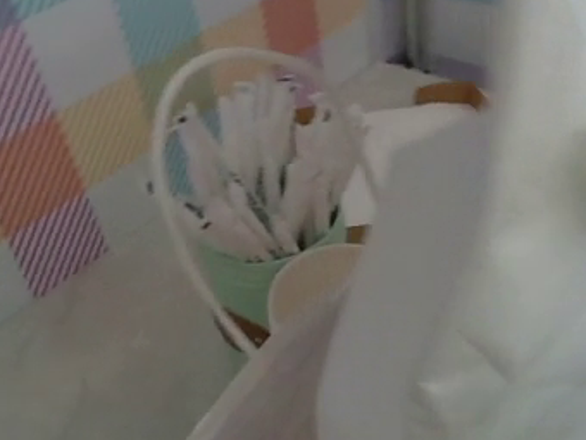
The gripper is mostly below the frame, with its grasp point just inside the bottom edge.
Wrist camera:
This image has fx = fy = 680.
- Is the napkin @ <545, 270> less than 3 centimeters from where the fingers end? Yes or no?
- No.
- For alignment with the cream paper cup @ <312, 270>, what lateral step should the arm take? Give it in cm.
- 3.3 centimeters to the right.
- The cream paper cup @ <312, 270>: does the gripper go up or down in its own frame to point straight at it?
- Down.
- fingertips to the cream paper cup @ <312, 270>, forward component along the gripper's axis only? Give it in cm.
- 27.7 centimeters.
